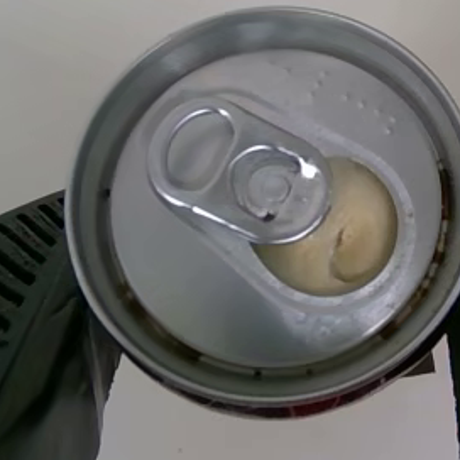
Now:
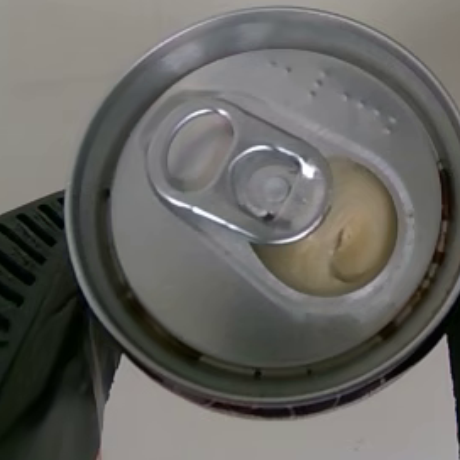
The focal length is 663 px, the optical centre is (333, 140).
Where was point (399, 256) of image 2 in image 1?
moved
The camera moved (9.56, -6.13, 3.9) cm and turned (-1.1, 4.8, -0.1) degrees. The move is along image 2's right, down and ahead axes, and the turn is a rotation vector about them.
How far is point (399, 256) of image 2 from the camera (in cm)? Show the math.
In image 1: it moved, so can't triangulate
Depth by eye ≈ 10.0 cm
